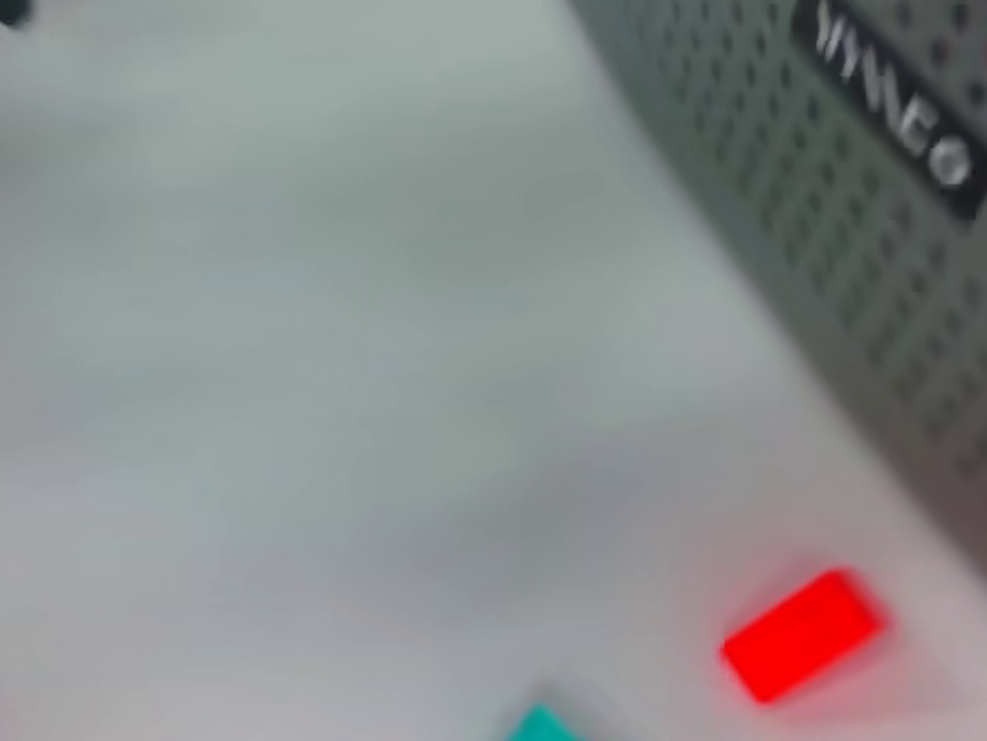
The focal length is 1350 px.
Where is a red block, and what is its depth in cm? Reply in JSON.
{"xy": [828, 616], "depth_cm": 29.5}
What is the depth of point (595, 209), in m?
0.37
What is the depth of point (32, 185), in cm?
38.9
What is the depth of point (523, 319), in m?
0.36
